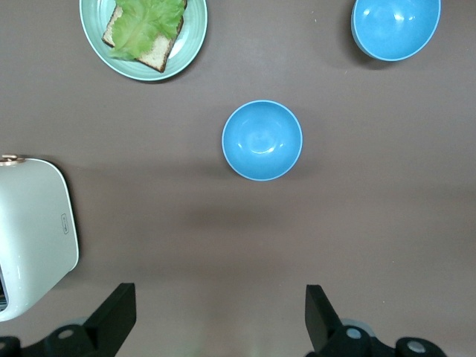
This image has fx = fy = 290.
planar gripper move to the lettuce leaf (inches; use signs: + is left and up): 5.5, 11.4
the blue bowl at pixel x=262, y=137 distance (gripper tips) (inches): 14.9
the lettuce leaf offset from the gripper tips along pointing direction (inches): 12.1
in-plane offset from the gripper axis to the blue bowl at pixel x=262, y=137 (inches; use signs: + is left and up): -1.9, 4.3
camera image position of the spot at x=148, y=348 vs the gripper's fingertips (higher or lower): lower
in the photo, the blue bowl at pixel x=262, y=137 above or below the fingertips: above
